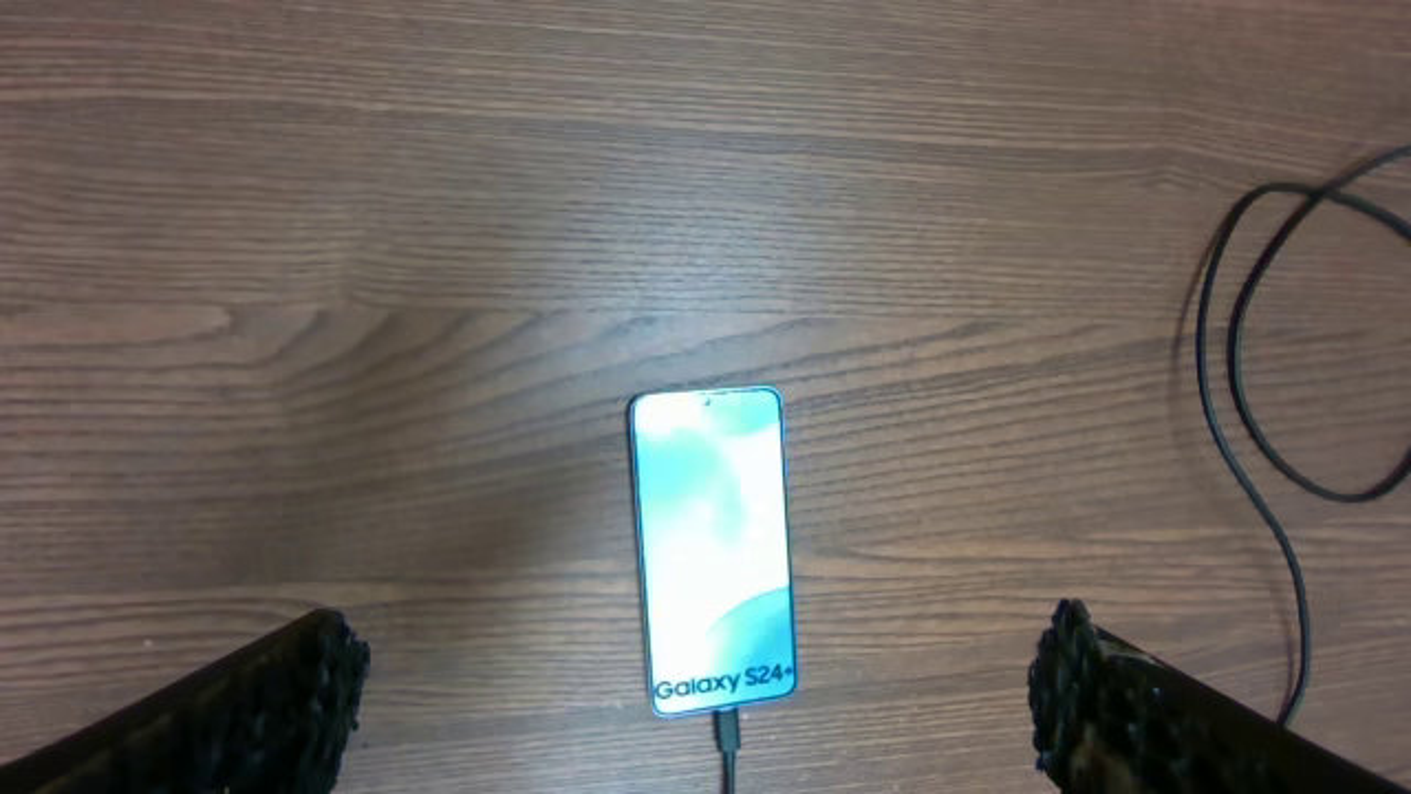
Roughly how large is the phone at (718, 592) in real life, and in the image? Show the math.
Real size ≈ 15.6 cm
Edges: (704, 392), (727, 706)
Size in the image = √((727 - 704)² + (706 - 392)²) = 315 px
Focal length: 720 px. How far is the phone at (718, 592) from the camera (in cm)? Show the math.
Depth = focal length × real size / size in the image = 720 × 15.6 / 315 = 35.7 cm
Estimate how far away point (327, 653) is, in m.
0.089
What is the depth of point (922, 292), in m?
0.379
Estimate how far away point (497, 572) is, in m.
0.337
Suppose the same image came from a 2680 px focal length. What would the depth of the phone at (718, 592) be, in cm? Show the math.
Depth = focal length × real size / size in the image = 2680 × 15.6 / 315 = 132.7 cm
